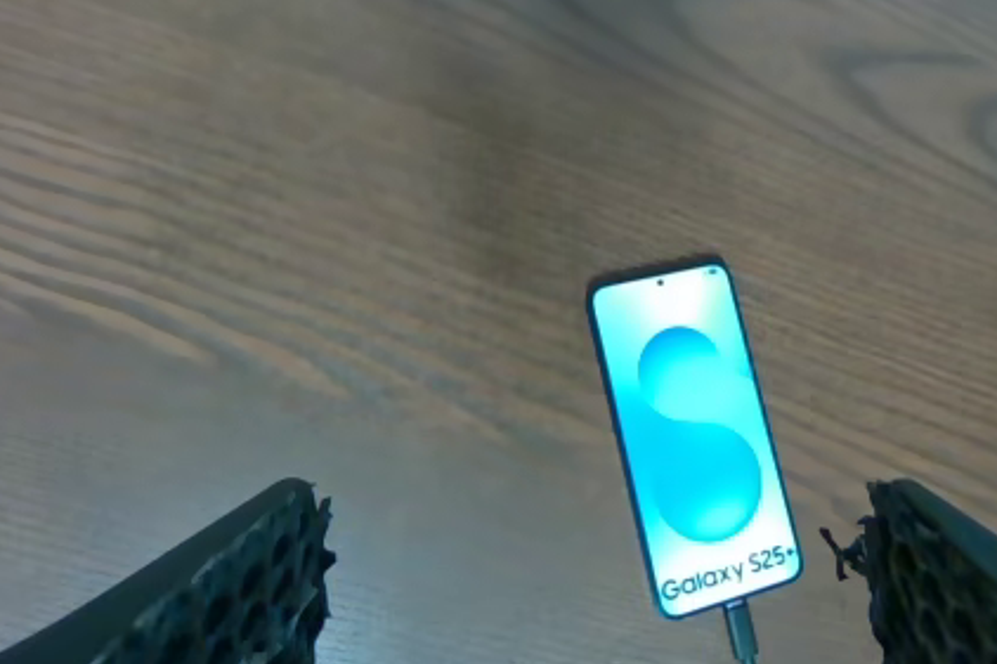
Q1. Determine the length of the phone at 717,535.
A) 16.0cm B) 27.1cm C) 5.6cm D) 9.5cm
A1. A) 16.0cm

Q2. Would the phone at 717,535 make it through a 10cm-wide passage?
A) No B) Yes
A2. B) Yes

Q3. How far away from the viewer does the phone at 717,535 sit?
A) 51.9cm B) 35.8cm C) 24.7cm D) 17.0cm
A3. B) 35.8cm

